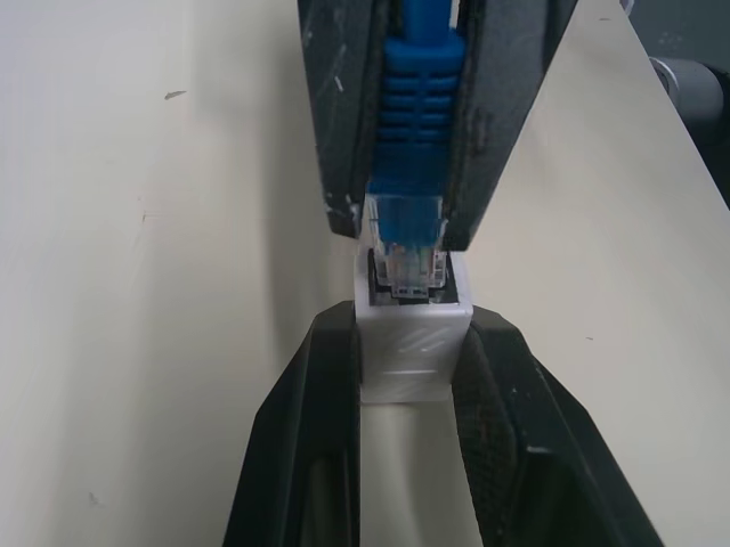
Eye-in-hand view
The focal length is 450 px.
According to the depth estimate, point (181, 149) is 14.8 cm from the camera.
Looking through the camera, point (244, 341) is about 11.6 cm away.
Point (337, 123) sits 5.9 cm from the camera.
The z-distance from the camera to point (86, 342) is 11.6 cm.
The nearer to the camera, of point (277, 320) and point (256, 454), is point (256, 454).
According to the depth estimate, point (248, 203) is 13.8 cm from the camera.
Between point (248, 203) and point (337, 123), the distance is 8.5 cm.
